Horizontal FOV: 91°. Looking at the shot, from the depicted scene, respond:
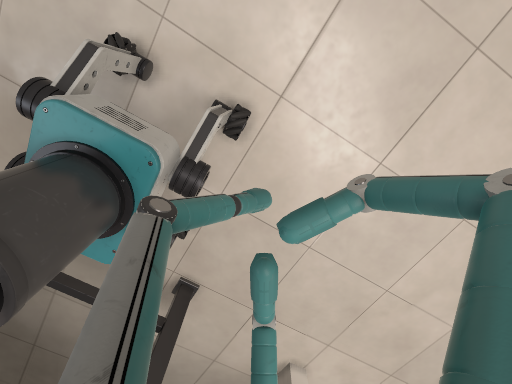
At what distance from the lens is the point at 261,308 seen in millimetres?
136

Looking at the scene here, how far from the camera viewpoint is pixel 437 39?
2.310 ft

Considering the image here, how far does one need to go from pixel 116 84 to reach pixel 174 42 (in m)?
0.224

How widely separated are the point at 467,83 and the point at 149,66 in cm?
92.9

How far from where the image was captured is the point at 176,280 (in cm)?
106.3

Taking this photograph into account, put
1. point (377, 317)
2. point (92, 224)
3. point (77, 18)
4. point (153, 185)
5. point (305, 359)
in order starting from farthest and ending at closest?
1. point (305, 359)
2. point (377, 317)
3. point (77, 18)
4. point (153, 185)
5. point (92, 224)

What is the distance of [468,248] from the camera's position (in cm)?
96.3

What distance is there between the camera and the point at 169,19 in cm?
70.3

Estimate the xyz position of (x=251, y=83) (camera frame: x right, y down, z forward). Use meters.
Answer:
(-0.014, -0.329, 0.761)

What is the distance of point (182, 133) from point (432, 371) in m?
1.606

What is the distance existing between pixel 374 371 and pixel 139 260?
1.598 meters

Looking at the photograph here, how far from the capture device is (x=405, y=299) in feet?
3.504

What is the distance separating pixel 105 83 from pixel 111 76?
0.030 meters

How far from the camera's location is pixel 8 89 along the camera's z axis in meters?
0.787

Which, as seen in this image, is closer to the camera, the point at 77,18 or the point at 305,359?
the point at 77,18

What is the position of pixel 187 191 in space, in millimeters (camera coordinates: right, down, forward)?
(-145, -1, 530)

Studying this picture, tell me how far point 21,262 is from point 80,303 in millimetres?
1096

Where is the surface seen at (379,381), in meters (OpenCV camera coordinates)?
(0.630, 0.967, 1.279)

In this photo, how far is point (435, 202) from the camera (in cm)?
8.4

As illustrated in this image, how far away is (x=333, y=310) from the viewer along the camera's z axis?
3.619 feet

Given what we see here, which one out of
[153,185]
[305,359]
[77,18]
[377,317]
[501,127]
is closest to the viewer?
[153,185]

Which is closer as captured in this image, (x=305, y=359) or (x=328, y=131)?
(x=328, y=131)
